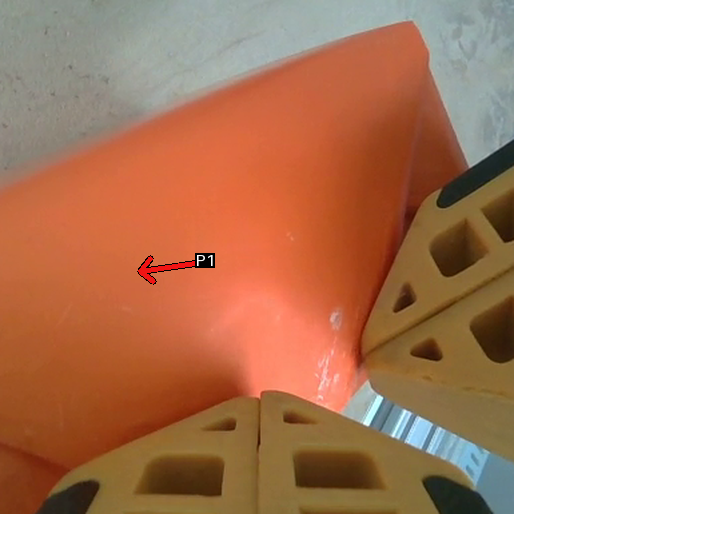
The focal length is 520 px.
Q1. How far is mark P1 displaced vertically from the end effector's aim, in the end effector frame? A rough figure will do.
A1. That's 3 centimetres up, gripper frame.

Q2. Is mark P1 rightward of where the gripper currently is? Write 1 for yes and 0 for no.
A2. 0

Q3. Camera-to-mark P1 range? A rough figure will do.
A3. Estimated at 8 centimetres.

